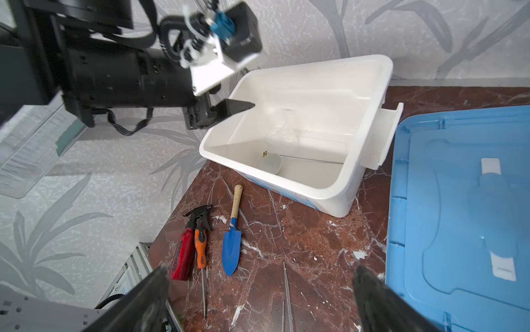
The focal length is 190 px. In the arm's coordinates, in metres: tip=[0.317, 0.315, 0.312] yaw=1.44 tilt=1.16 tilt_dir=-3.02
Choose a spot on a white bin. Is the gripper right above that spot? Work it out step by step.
White bin: pixel (319, 120)
Going straight down, the gripper lands at: (349, 298)
Offset right in the image ≈ 0.032 m (as if seen from straight overhead; perspective puts the point's pixel left of the landing spot)
Offset up in the image ≈ 0.341 m
Image right, in the arm's axes = (cos(yaw), sin(yaw)) = (cos(1.44), sin(1.44)) = (0.130, 0.991)
Image up, in the arm's axes = (-sin(yaw), cos(yaw)) = (-0.991, 0.130)
Move = offset right × image right + offset up × image up = 0.032 × (0.130, 0.991) + 0.341 × (-0.991, 0.130) = (-0.334, 0.076) m
New position = tip + move = (0.317, 0.315) + (-0.334, 0.076) = (-0.017, 0.391) m
Distance to move = √((-0.334)² + 0.076²) = 0.343 m
Lined up (within 0.02 m)? 0.343 ≥ 0.02, so no
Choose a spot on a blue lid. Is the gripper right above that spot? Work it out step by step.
Blue lid: pixel (459, 249)
Going straight down, the gripper lands at: (349, 298)
Offset right in the image ≈ 0.164 m
Offset up in the image ≈ 0.050 m
Image right, in the arm's axes = (cos(yaw), sin(yaw)) = (cos(1.44), sin(1.44)) = (0.130, 0.991)
Image up, in the arm's axes = (-sin(yaw), cos(yaw)) = (-0.991, 0.130)
Move = offset right × image right + offset up × image up = 0.164 × (0.130, 0.991) + 0.050 × (-0.991, 0.130) = (-0.028, 0.169) m
New position = tip + move = (0.317, 0.315) + (-0.028, 0.169) = (0.289, 0.484) m
Distance to move = √((-0.028)² + 0.169²) = 0.171 m
Lined up (within 0.02 m)? 0.171 ≥ 0.02, so no
